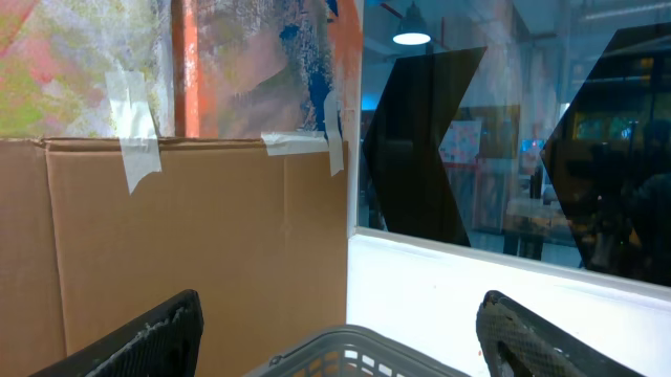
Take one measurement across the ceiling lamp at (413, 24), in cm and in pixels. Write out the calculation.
Actual size ~ 6.5 cm
Endpoints: (397, 32), (423, 20)
Size in the image = sqrt((423 - 397)**2 + (32 - 20)**2) = 29 px
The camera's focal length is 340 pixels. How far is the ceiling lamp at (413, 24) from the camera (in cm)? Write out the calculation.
Distance = focal length * actual size / size in the image = 340 * 6.5 / 29 = 76.2 cm
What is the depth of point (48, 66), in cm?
39.5
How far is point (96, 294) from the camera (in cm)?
44.8
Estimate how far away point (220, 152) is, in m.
0.575
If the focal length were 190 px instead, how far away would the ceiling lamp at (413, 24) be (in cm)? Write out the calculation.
Distance = focal length * actual size / size in the image = 190 * 6.5 / 29 = 42.6 cm
